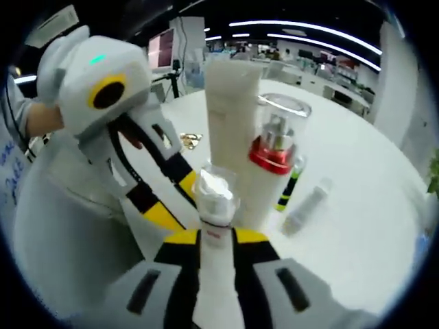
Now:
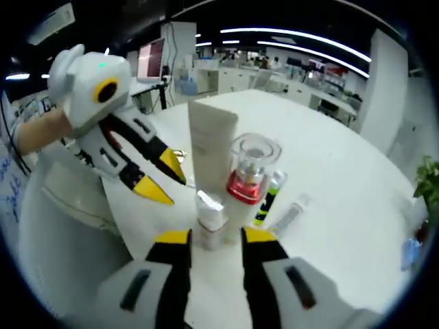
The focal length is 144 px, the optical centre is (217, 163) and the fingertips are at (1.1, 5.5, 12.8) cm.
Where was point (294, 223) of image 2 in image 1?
[318, 208]
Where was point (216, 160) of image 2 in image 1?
[237, 128]
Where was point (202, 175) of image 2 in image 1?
[220, 144]
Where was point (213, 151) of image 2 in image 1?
[234, 116]
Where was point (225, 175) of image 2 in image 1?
[247, 142]
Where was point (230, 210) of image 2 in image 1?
[253, 186]
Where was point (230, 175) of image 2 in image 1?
[254, 141]
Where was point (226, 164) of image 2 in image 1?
[248, 133]
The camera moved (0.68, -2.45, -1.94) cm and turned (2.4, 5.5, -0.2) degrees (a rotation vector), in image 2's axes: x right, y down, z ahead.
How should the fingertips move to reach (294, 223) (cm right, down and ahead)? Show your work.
Match in image 1: (318, 208)
Lens distortion: too large to triangulate
Depth ~ 22.3 cm
Right of the camera ~ 14.2 cm
Down from the camera ~ 11.1 cm
Offset = (right, down, depth) - fingertips = (14.2, 11.1, 22.3) - (1.1, 5.5, 12.8) = (13.1, 5.6, 9.5) cm
If I closed now, would that point be between the fingertips? no
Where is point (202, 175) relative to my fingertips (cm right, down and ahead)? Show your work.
Match in image 1: (220, 144)
Lens distortion: small
Corrected for the turn = (220, 144) rotated by (-2.4, -5.5, 0.2) degrees = (206, 150)
Disparity in y = 150 - 175 = -25 px
Pixels from centre = 150 - 163 = -13 px
Depth = (focal length * move down - pixels from centre * move ahead) / disparity = (144 * (-2.45) - (-13) * (-1.94)) / (-25) = (-352.8 - 25.22) / (-25) = -378.02 / (-25) = 15.1 cm
Right of the camera = (x - centre x) * depth / focal length = (202 - 217) * 15.1 / 144 = -1.6 cm
Down from the camera = (y - centre y) * depth / focal length = (175 - 163) * 15.1 / 144 = 1.3 cm
Offset = (right, down, depth) - fingertips = (-1.6, 1.3, 15.1) - (1.1, 5.5, 12.8) = (-2.7, -4.2, 2.3) cm
If I closed now, would that point be between the fingertips? no
